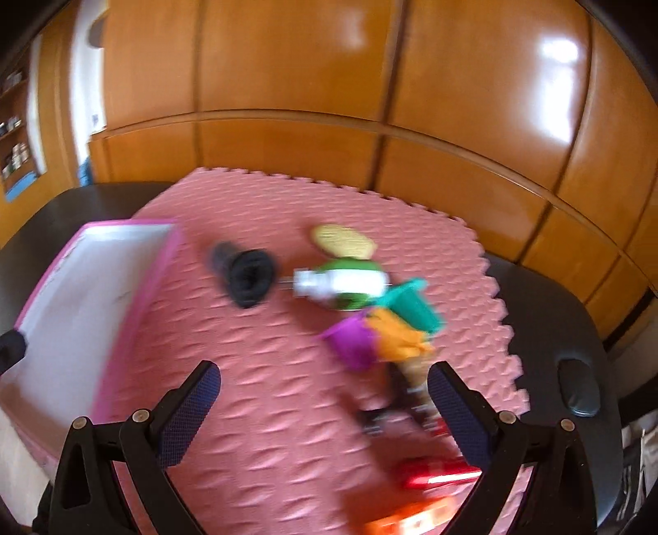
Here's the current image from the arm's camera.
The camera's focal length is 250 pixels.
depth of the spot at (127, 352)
Maybe 15.8 cm.

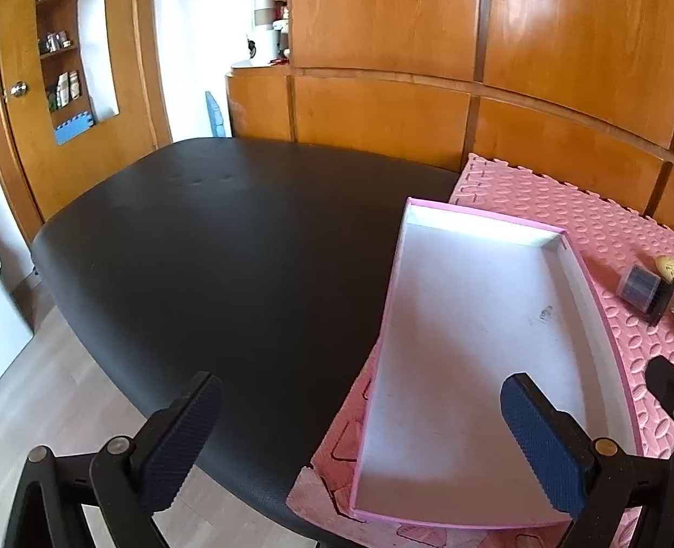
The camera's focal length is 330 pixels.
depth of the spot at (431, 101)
Maybe 51.7 cm.

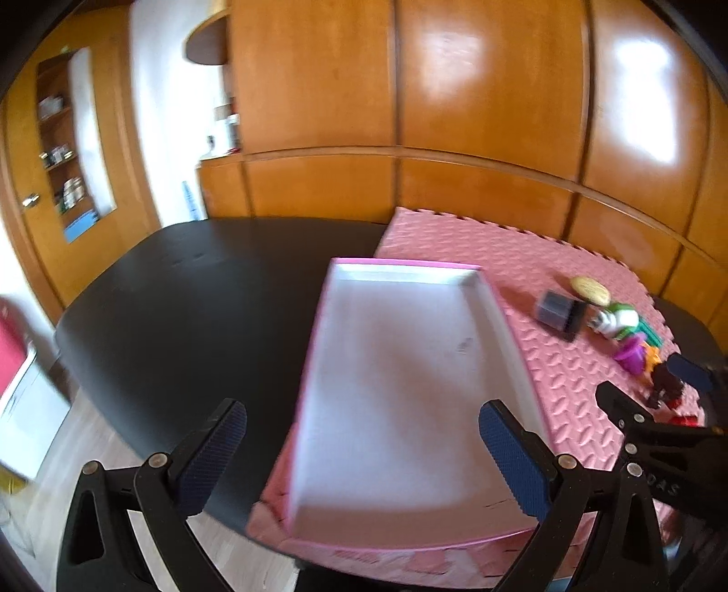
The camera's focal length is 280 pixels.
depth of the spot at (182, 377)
Maybe 27.5 cm.

